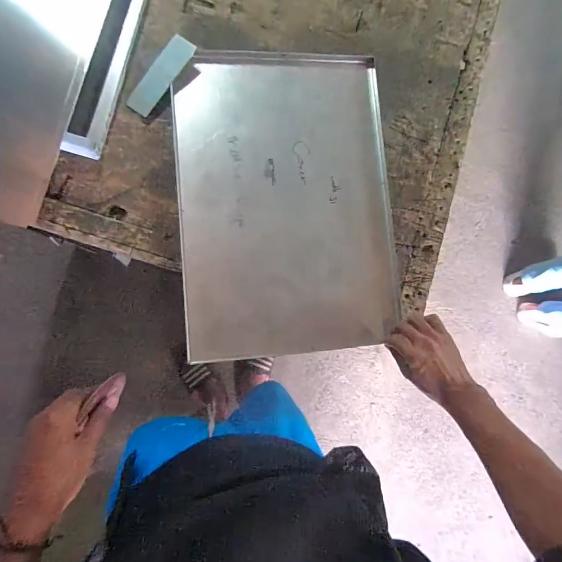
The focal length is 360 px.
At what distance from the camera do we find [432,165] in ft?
2.111

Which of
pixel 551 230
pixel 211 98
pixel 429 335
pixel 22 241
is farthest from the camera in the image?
pixel 551 230

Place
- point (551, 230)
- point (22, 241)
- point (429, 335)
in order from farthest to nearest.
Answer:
point (551, 230) → point (22, 241) → point (429, 335)

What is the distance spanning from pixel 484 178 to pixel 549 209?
14.72 inches

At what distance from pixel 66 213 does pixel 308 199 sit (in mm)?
374

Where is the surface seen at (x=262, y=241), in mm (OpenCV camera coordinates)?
(-31, -65, 595)

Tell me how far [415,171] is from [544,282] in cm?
109.4

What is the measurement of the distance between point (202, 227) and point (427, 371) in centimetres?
39.7

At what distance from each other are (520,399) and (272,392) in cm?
132.1

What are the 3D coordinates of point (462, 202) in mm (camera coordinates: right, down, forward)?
(799, -347, 1580)

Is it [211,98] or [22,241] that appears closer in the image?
[211,98]

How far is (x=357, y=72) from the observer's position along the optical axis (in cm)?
62.4

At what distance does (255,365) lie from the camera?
130.9 centimetres

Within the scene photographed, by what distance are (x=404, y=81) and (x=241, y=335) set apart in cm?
54.3

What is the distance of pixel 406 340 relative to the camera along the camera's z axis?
524 millimetres

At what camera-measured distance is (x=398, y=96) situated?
2.148ft

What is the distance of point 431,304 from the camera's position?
59.29 inches

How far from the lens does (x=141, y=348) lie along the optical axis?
131.9cm

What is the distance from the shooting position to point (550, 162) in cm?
164.8

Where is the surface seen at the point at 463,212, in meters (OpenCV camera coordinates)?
(0.798, -0.301, 1.573)

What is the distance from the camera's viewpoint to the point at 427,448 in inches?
56.25

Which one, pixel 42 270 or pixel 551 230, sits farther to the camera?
pixel 551 230
